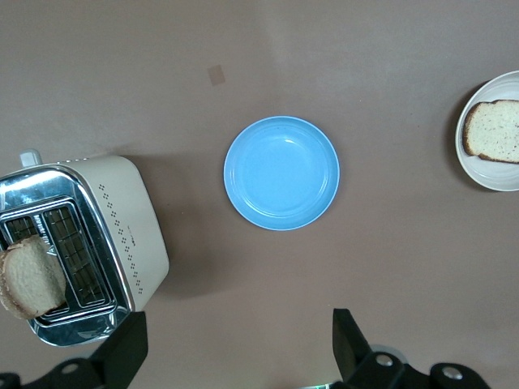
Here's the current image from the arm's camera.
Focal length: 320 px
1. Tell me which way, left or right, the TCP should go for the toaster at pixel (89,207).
I'm going with left.
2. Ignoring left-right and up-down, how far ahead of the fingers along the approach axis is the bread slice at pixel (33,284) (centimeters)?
Around 22.8 cm forward.
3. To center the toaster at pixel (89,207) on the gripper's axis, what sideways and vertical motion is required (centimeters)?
The in-plane displacement from the gripper axis to the toaster at pixel (89,207) amounts to 20.8 cm left and 3.0 cm up.
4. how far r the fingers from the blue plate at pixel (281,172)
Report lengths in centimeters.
Around 40.6 cm to the blue plate at pixel (281,172).
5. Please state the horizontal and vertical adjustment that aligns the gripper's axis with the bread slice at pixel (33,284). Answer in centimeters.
In the gripper frame, pointing the fingers straight at the bread slice at pixel (33,284) calls for a shift of 28.2 cm left and 6.8 cm down.
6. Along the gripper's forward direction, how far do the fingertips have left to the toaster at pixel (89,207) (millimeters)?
233 mm in the pointing direction.
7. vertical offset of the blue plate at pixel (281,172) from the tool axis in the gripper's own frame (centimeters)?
The up/down offset of the blue plate at pixel (281,172) from the tool axis, in the tool frame, is 7.3 cm up.
